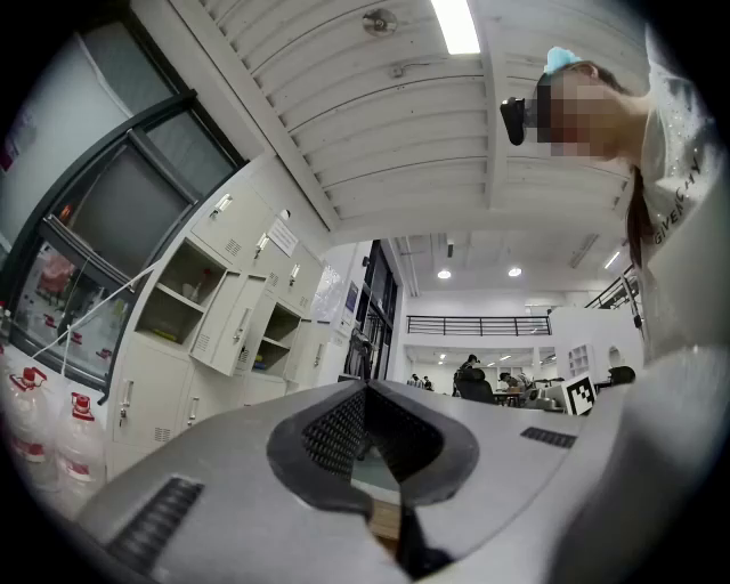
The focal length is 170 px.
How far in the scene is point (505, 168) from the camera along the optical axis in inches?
40.83

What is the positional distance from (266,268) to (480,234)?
5.624m

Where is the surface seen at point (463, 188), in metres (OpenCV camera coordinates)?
(1.038, -1.079, 1.501)

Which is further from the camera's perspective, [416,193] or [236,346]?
[416,193]

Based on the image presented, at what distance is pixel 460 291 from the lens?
705.2cm

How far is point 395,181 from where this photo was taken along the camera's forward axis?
1650 millimetres

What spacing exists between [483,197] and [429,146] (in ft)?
2.633

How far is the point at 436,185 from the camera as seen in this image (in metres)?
1.564

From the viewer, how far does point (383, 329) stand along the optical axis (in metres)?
5.456

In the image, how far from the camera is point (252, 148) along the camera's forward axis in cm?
118.0

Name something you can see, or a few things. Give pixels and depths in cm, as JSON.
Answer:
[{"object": "open doors", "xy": [228, 324], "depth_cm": 58.7}]

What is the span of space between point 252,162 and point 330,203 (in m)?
1.045

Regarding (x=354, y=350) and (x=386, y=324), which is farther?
(x=386, y=324)

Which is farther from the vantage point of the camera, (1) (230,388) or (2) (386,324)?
(2) (386,324)

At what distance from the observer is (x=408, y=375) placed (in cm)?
672.0

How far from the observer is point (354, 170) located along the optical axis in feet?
5.308

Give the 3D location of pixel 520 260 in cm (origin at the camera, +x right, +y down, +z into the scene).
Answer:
(542.3, -106.6, 472.0)

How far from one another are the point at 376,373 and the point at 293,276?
4713 millimetres
